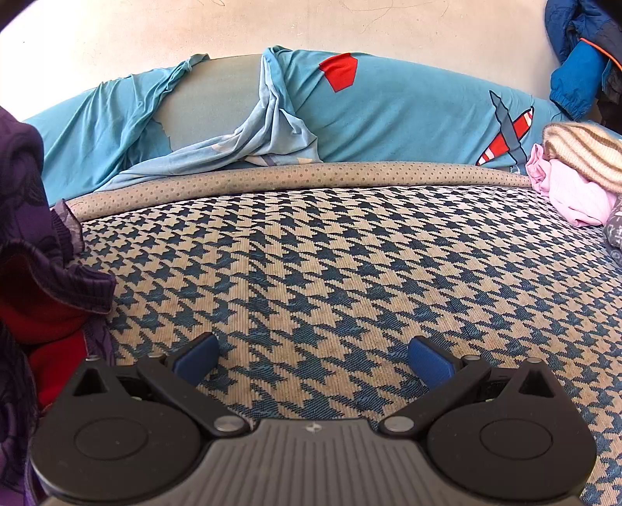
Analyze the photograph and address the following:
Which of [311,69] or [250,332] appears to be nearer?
[250,332]

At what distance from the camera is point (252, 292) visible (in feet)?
0.638

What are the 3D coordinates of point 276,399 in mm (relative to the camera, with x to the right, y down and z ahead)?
(-18, 65, 136)

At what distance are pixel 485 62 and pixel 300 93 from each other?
39.1 cm

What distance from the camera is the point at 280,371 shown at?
149mm

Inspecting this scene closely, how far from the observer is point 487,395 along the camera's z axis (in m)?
0.075

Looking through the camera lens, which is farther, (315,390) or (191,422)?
(315,390)

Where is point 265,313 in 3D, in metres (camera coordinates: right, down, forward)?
(-0.030, 0.027, 0.180)

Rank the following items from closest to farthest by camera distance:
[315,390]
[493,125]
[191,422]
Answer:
[191,422] → [315,390] → [493,125]

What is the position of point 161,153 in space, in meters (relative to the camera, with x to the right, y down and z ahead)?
(-0.180, -0.139, 0.293)

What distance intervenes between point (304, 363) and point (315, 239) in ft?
0.393

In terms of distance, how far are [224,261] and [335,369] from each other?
0.391 ft

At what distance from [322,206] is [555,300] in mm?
241

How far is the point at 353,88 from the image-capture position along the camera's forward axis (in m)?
0.304

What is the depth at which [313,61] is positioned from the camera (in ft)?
0.951

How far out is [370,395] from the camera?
0.454 feet

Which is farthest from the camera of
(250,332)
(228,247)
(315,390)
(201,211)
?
(201,211)

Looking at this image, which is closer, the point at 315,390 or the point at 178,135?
the point at 315,390

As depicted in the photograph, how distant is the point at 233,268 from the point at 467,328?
0.563 ft

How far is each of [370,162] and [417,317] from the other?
227 mm

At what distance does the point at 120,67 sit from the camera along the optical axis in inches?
11.06

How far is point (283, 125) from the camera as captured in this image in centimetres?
29.2

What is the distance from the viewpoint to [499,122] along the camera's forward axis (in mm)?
343
